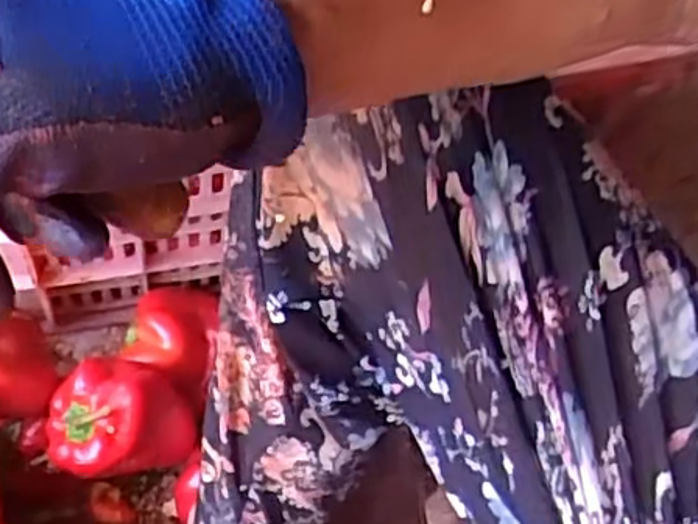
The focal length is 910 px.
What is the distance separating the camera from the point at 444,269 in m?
0.386

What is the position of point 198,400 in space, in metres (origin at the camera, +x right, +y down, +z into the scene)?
(-0.115, 0.106, 0.688)

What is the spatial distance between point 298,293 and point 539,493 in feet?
0.450

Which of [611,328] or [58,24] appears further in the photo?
[611,328]

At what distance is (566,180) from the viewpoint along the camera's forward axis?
39.3 cm

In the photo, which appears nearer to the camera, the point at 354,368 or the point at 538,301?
the point at 538,301

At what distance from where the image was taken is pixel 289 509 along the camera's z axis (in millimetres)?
512

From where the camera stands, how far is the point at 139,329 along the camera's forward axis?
27.16 inches

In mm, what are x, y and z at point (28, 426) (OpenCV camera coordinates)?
(-234, 120, 638)

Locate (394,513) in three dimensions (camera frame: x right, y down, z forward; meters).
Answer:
(0.036, 0.197, 0.715)

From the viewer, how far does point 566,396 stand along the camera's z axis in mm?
380

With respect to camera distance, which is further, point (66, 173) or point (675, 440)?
point (675, 440)

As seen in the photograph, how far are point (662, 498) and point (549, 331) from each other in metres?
0.080

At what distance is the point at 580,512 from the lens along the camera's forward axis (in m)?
0.386

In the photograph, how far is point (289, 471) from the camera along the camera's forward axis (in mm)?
491

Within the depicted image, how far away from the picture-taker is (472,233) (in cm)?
38.2

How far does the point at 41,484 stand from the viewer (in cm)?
65.6

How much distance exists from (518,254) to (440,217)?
35 mm

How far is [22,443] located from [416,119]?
41.8 centimetres

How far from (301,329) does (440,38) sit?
0.178 metres

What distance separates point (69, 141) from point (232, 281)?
0.781 ft

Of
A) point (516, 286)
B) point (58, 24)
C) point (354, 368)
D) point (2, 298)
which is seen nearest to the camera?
point (58, 24)

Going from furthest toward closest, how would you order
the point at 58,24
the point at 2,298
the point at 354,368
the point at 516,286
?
the point at 354,368 > the point at 516,286 > the point at 2,298 > the point at 58,24
